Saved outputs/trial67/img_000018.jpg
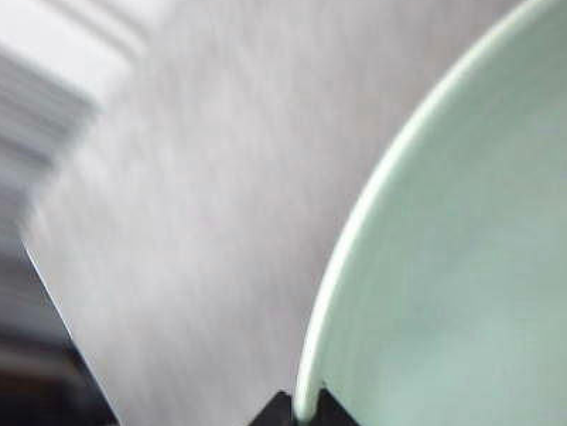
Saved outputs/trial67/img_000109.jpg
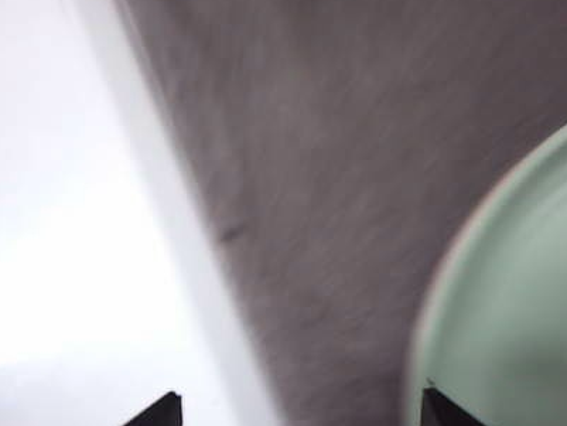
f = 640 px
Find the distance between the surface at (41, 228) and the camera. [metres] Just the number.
0.235
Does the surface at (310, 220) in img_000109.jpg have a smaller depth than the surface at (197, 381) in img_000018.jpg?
Yes.
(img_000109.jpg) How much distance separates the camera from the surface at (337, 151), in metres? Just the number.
0.227
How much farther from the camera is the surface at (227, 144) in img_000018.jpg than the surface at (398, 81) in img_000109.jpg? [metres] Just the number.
0.355
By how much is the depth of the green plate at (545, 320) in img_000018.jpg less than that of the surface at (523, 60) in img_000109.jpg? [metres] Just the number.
0.048
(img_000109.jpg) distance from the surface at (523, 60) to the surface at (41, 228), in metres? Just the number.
0.180
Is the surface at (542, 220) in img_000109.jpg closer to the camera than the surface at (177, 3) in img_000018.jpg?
Yes.
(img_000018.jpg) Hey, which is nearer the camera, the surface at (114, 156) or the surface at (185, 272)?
surface at (185, 272)
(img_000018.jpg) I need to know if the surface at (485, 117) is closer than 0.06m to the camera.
No.
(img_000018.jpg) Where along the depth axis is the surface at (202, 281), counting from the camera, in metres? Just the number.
0.540
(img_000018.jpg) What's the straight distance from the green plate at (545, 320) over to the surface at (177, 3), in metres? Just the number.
0.632
